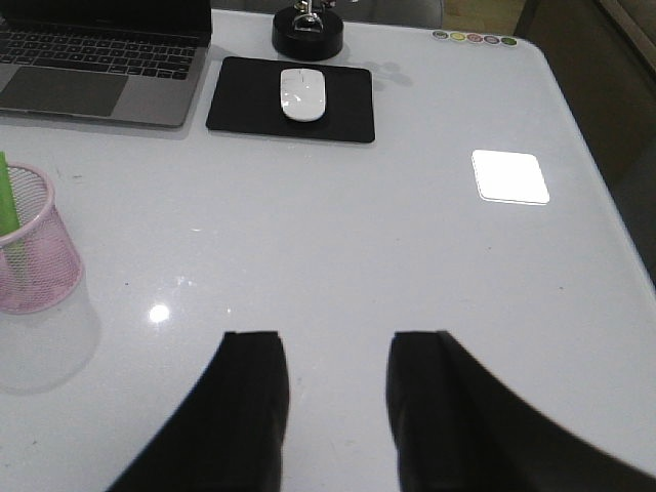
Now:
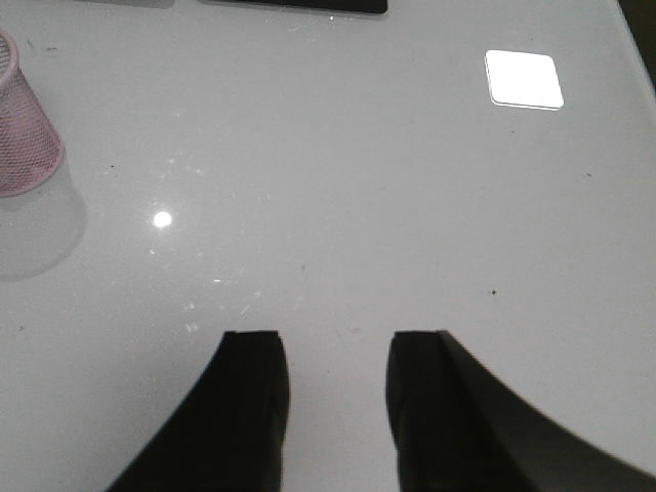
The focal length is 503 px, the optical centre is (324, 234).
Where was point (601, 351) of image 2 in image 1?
hidden
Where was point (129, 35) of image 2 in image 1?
[147, 163]
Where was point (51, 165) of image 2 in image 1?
[71, 284]
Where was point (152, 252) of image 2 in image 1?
[159, 364]
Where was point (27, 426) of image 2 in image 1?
out of view
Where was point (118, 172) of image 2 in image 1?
[131, 288]
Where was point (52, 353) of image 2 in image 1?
[63, 465]
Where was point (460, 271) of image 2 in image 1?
hidden
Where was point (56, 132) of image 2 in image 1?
[78, 252]
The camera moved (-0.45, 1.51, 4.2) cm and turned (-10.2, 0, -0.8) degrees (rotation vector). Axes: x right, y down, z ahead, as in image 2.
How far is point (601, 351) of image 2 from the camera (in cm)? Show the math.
In image 1: hidden, so can't triangulate
Depth by eye ≈ 37.9 cm
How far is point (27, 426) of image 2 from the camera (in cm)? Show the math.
In image 1: out of view, so can't triangulate
Depth by eye ≈ 32.1 cm
